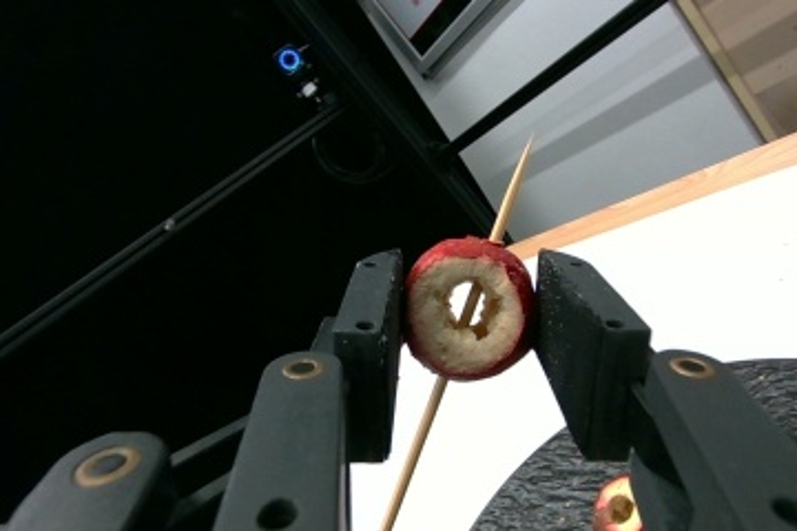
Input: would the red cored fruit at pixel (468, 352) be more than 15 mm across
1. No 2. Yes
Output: 2. Yes
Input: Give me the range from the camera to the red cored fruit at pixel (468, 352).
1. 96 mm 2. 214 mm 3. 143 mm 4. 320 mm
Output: 1. 96 mm
